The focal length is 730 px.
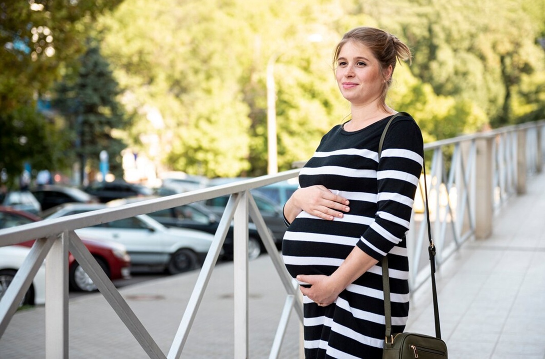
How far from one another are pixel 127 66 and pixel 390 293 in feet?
150

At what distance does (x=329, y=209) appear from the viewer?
2.25 m

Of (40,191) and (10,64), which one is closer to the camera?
(10,64)

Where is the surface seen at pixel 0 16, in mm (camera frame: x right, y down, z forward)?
(-4704, -2813, 12531)

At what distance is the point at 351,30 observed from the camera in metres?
2.39

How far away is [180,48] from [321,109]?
41.2 ft

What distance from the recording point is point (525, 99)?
47.9m

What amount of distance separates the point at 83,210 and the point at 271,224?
15.4 feet

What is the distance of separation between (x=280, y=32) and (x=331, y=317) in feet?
139

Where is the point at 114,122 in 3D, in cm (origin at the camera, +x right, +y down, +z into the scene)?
(-773, -276, 3544)

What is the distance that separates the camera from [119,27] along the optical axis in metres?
45.2

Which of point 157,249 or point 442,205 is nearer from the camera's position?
point 442,205

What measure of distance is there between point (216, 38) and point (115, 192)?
66.6ft

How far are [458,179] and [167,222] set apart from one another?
10021mm

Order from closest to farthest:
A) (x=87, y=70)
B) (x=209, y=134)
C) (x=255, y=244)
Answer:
(x=255, y=244) → (x=87, y=70) → (x=209, y=134)

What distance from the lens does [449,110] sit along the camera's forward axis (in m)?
41.1

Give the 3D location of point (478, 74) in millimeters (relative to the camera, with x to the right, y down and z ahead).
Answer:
(13300, -6804, 46938)

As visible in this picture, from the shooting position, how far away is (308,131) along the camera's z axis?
3991 centimetres

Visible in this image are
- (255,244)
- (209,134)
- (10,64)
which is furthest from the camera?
(209,134)

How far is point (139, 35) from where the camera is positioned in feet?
149

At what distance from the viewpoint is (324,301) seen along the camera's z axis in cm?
229

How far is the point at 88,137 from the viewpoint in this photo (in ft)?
116

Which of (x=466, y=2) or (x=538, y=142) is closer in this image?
(x=538, y=142)
